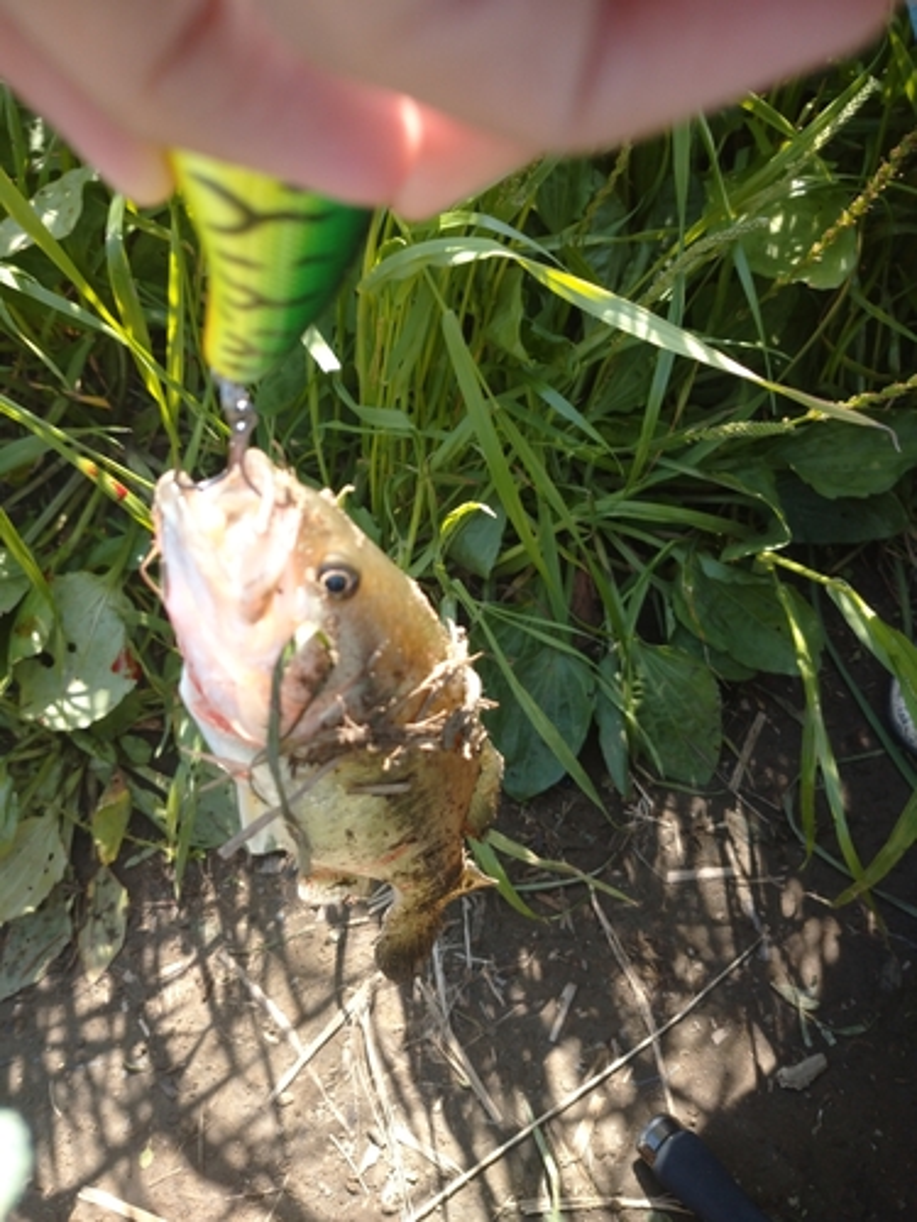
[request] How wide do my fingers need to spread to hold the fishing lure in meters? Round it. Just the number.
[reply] 0.02
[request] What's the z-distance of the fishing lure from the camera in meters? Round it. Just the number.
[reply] 0.25
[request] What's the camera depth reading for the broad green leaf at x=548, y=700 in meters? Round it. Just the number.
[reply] 0.60
